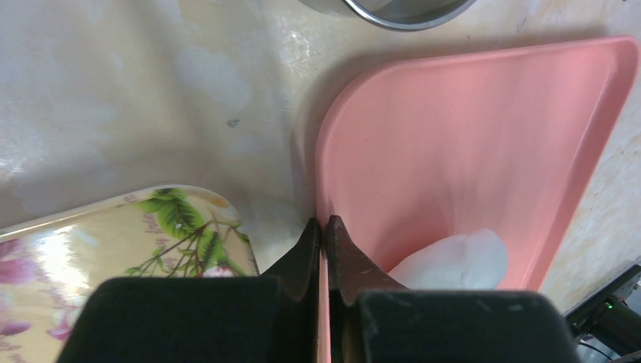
- distance from camera to point (417, 27) (centimeters): 12.0
- point (417, 27) / point (617, 40) distance (centimeters): 15.5
- the dough at (453, 261) ↔ point (254, 207) distance (centimeters): 12.0
- the dough at (453, 261) compared to point (530, 246), nearer: dough at (453, 261)
- camera range to point (254, 207) (centimeters): 13.3
